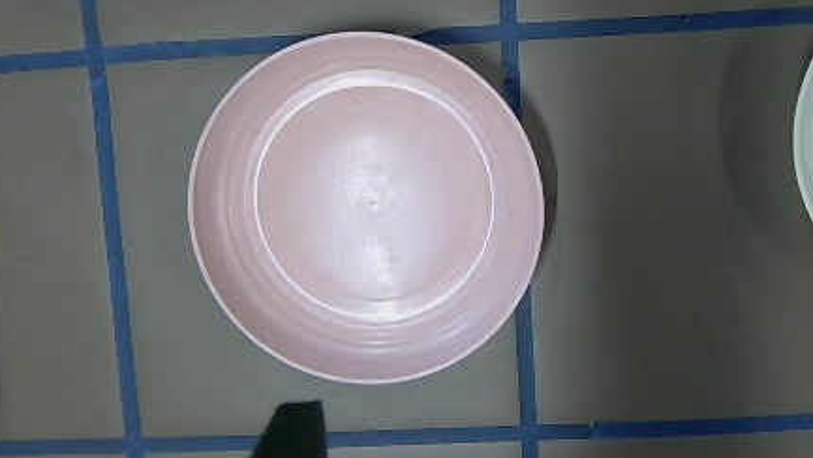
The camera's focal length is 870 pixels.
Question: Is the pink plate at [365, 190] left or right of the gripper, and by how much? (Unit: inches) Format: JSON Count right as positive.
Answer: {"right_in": -4.1}

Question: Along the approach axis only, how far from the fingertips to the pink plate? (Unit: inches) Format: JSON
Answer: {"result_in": 13.7}

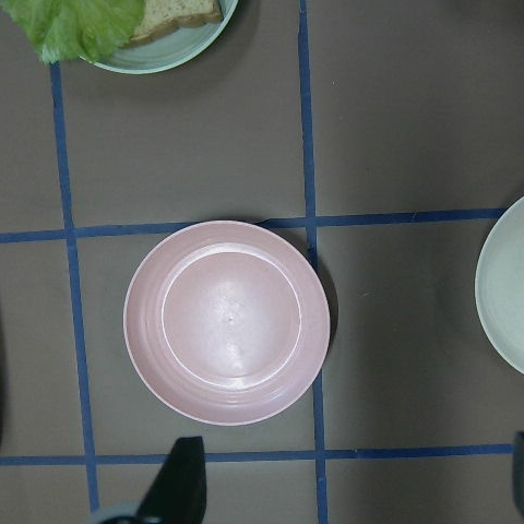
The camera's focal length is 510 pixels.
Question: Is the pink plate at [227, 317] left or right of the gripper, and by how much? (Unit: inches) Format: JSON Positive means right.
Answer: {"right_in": -4.1}

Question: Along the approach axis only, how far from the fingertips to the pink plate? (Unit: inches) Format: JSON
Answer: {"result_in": 13.8}

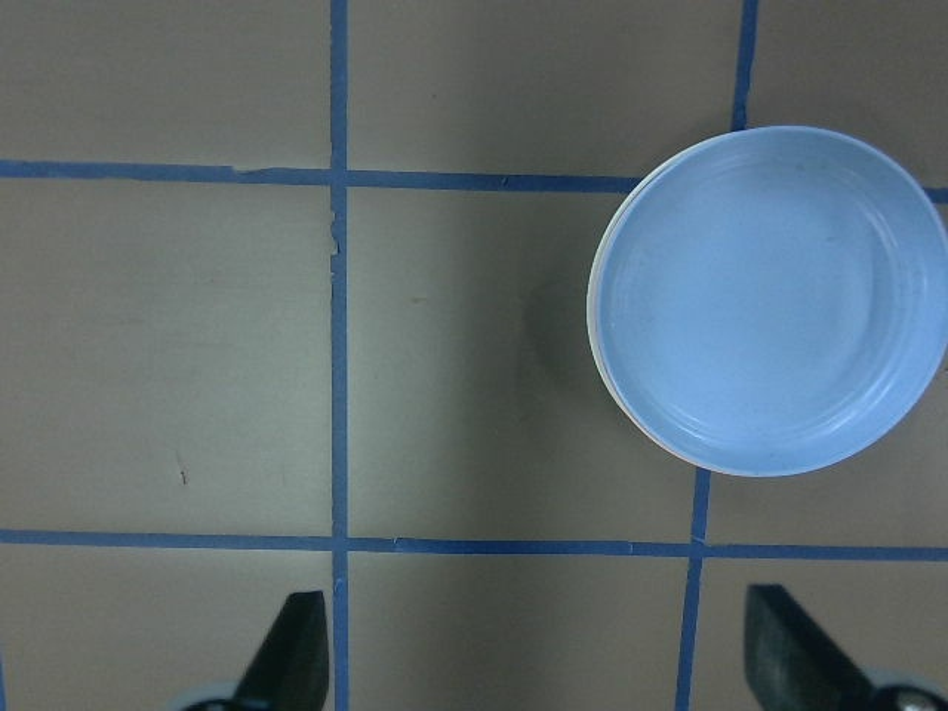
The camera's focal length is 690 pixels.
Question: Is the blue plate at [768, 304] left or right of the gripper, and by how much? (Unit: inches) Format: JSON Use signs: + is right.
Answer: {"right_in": 6.6}

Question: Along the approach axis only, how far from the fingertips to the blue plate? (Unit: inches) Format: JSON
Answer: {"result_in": 11.1}

